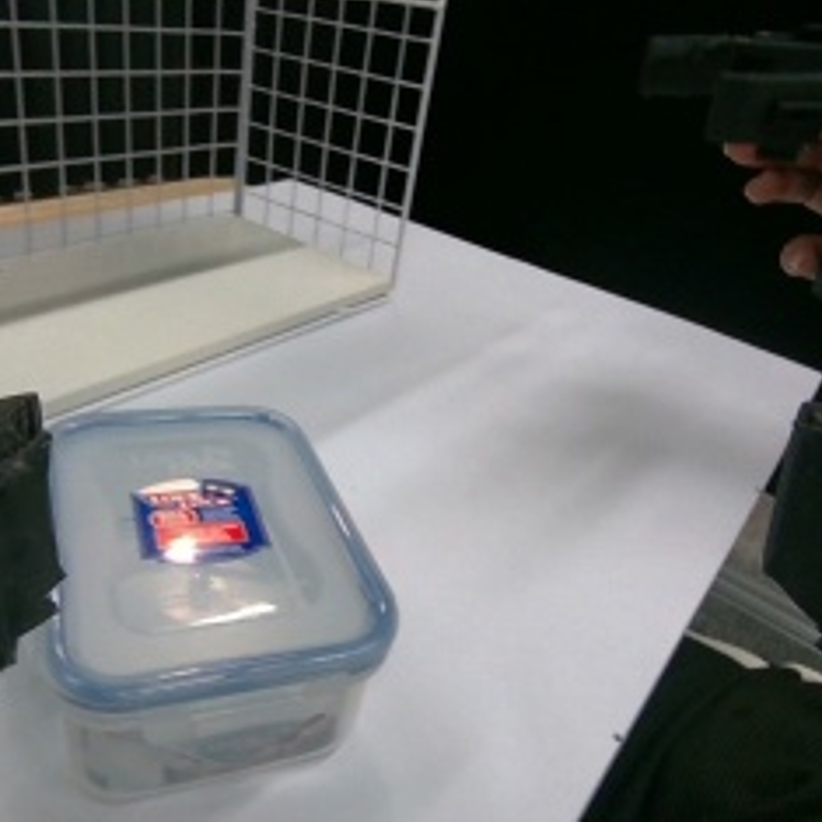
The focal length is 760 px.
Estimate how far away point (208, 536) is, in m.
0.219
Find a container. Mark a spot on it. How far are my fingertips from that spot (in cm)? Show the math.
Where the fingertips would meet: at (404, 453), depth ~ 11.4 cm
Container: at (201, 575), depth ~ 20.7 cm
Forward = object depth - fingertip depth = 20.7 - 11.4 = 9.3 cm
Right of the fingertips ~ -4.7 cm
Down from the fingertips ~ 3.9 cm
Distance = sqrt(forward**2 + right**2 + down**2) = sqrt(9.3**2 + (-4.7)**2 + 3.9**2) = 11.1 cm
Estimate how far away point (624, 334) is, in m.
0.543
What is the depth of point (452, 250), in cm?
65.0
